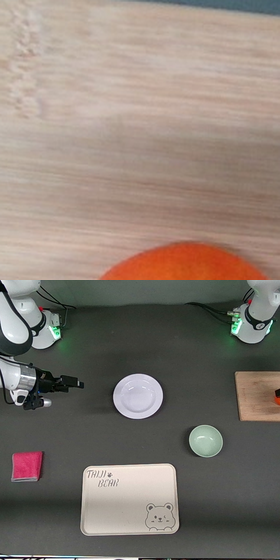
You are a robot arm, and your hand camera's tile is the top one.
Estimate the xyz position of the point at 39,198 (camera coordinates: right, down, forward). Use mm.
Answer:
(-31, 18, 175)

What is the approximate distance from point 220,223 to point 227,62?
0.048 meters

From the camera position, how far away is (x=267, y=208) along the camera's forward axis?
0.546ft

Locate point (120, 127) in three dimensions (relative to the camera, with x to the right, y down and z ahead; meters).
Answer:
(-0.005, -0.003, 0.167)

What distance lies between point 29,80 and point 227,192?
0.066 m

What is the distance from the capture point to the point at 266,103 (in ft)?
0.524

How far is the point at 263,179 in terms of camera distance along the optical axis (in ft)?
0.540

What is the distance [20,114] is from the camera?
0.169 m

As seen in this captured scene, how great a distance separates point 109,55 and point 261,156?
0.052 meters

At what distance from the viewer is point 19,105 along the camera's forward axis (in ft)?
0.554

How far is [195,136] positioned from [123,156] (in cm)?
2.2

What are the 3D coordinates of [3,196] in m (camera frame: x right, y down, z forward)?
(-0.042, 0.018, 0.176)

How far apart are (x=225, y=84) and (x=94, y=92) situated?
38 mm

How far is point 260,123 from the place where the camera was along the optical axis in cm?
16.1

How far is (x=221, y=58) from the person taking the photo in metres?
0.159

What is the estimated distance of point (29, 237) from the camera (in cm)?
17.8

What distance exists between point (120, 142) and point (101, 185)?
1.5 centimetres

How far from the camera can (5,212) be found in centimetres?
17.7
